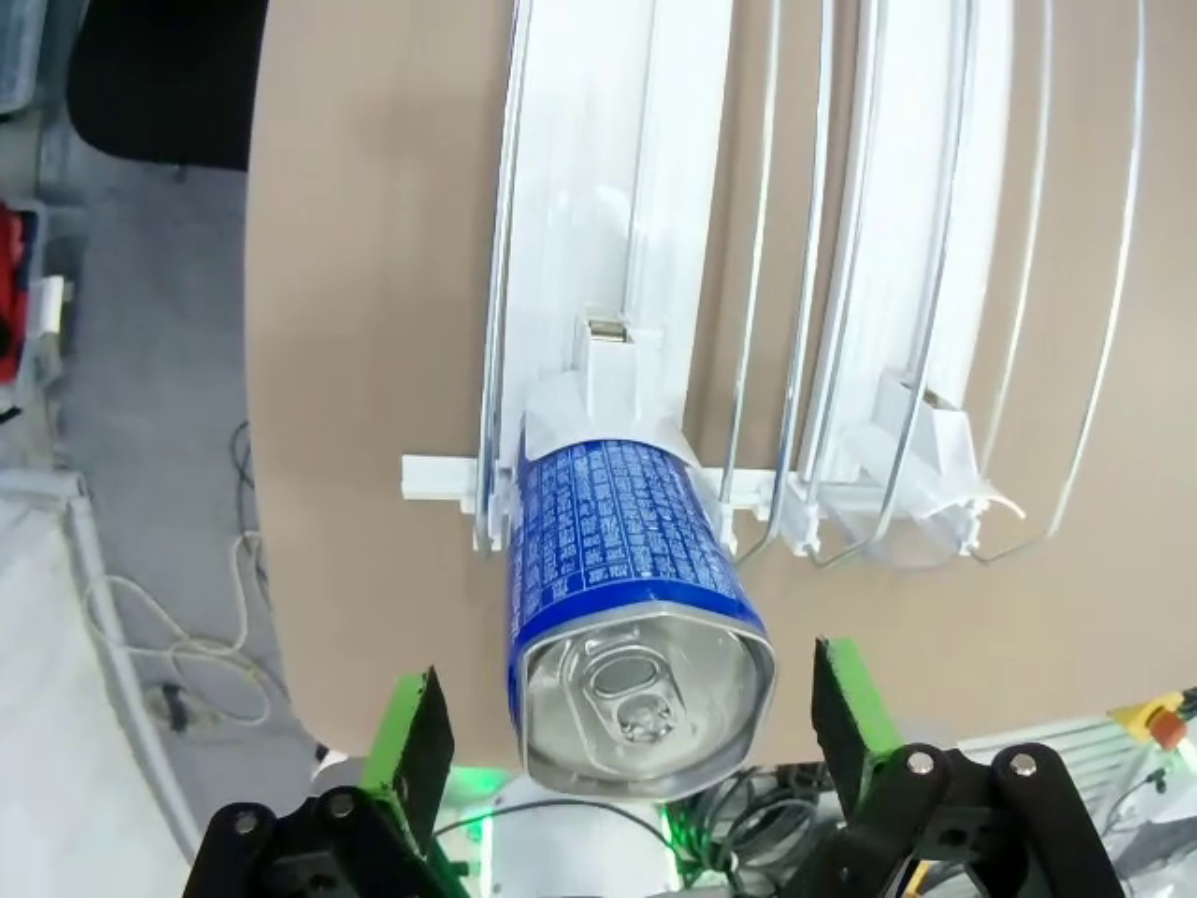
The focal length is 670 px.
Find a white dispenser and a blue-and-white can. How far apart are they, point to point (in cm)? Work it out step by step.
White dispenser: pixel (618, 225), depth ≈ 21.1 cm
Blue-and-white can: pixel (629, 599), depth ≈ 11.2 cm
Difference across the image ≈ 10.4 cm
Depth difference = 21.1 − 11.2 = 9.9 cm
Distance = √(difference across the image² + depth difference²) = √(10.4² + 9.9²) = 14.4 cm
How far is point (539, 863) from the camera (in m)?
0.429
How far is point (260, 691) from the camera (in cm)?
136.2
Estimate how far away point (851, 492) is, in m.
0.245
